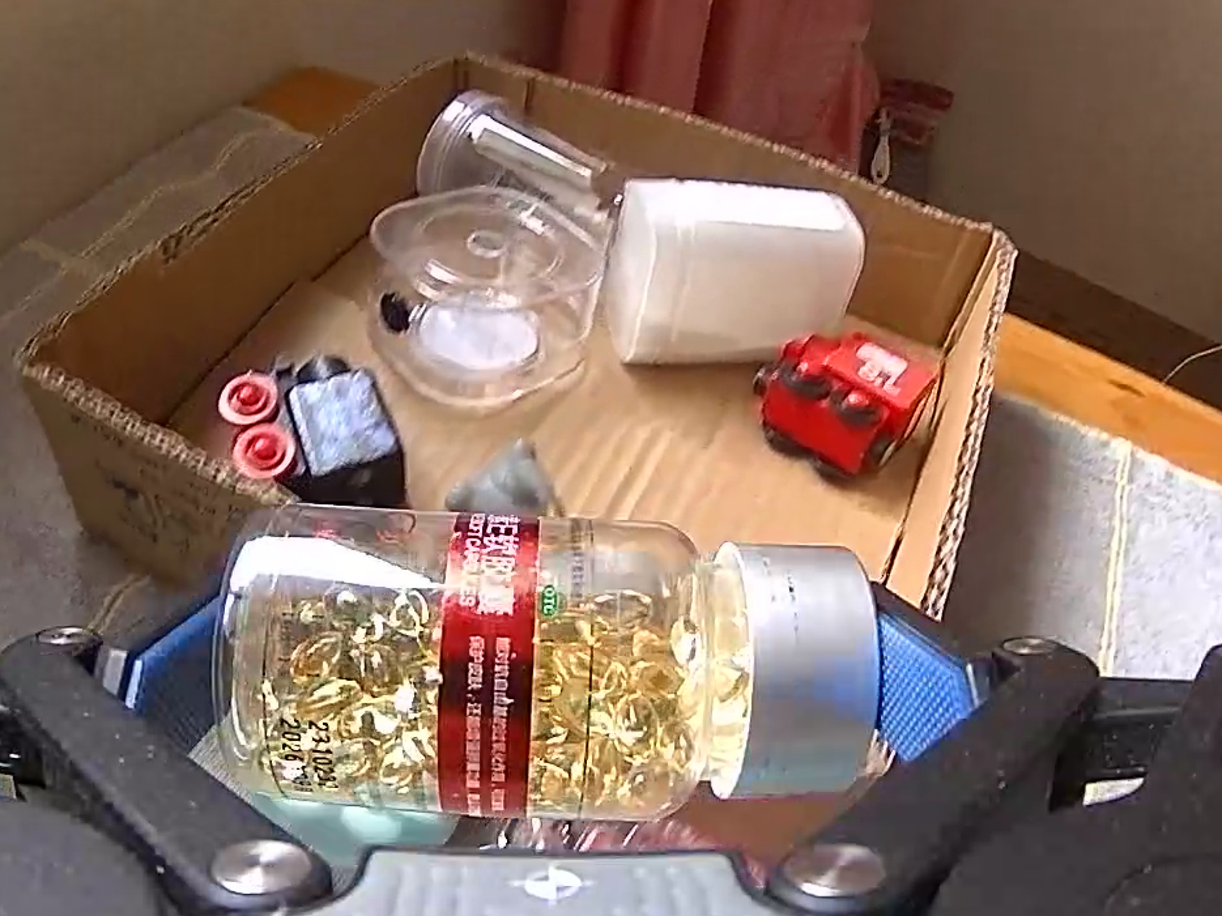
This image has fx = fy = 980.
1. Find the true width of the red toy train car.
5.7 cm
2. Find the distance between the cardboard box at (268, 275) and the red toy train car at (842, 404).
21.0 cm
